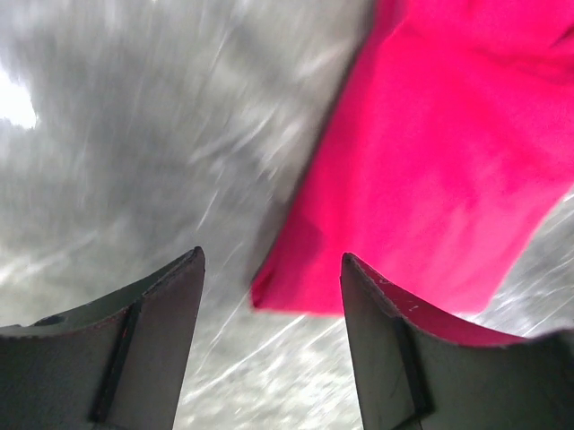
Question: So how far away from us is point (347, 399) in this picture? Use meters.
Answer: About 0.31 m.

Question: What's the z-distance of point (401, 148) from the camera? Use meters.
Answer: I'd say 0.18 m.

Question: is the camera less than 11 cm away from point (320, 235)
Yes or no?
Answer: no

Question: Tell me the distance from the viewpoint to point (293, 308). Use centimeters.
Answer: It's 20 cm away.

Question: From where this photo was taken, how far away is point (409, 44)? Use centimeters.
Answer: It's 15 cm away.

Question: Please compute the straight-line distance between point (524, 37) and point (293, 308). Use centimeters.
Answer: 18 cm

